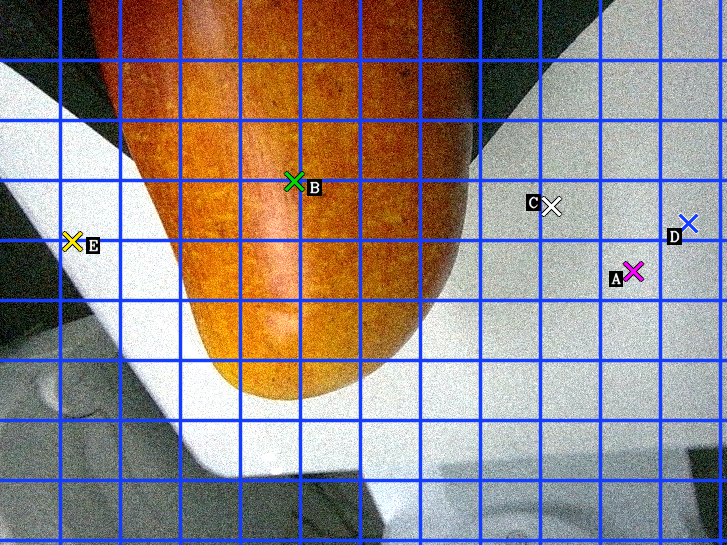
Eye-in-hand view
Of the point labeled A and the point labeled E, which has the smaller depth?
the point labeled A
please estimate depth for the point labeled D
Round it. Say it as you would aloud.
fifteen centimetres
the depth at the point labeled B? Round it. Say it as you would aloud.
six centimetres
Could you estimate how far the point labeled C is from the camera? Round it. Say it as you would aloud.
sixteen centimetres
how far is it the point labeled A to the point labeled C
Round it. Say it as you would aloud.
four centimetres
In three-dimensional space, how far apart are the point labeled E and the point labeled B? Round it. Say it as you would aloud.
twenty centimetres
